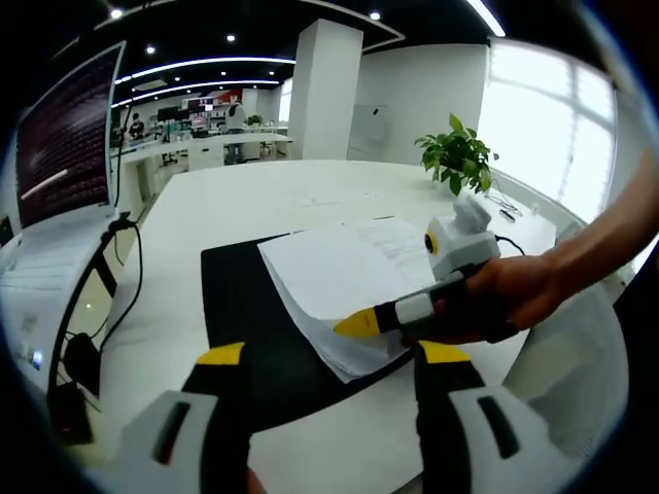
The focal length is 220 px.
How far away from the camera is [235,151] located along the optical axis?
13.420 feet

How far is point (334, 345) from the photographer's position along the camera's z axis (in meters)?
0.234

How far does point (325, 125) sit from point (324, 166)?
2.080 metres

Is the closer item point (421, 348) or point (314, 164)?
point (421, 348)

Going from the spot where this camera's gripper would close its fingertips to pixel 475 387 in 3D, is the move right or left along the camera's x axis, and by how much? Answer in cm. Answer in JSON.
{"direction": "right", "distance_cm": 5.2}

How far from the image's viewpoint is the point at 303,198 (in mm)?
621

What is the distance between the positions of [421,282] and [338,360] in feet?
0.645

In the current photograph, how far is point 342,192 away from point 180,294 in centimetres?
56.1

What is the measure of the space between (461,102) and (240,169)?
2.648 meters

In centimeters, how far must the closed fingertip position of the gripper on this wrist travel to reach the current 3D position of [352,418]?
12.1

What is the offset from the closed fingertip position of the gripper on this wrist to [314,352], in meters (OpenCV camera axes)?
(-0.023, 0.062, 0.111)

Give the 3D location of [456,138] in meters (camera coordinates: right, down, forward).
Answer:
(0.564, -0.492, 0.775)

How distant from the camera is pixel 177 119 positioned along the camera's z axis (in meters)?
3.453

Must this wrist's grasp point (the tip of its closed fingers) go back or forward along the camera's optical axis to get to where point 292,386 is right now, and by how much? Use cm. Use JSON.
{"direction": "forward", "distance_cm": 7.3}

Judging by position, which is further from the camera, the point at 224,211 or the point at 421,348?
the point at 224,211

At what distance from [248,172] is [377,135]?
2858 millimetres

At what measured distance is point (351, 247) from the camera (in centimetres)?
40.8

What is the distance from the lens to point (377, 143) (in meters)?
3.166

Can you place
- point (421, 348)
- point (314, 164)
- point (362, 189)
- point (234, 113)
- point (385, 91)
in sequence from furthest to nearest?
point (234, 113) > point (385, 91) > point (314, 164) > point (362, 189) > point (421, 348)

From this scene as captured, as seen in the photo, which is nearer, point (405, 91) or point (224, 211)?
point (224, 211)

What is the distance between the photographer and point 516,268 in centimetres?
14.2

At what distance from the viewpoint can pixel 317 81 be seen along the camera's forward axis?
222.1 centimetres

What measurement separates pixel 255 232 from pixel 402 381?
37.8 centimetres

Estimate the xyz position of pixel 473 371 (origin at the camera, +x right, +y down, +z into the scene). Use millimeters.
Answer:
(60, 53, 67)

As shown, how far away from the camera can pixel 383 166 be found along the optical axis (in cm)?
124.3

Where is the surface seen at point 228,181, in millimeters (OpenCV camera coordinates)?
(-384, -241, 713)

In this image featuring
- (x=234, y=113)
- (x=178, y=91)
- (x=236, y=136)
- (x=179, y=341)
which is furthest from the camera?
(x=178, y=91)
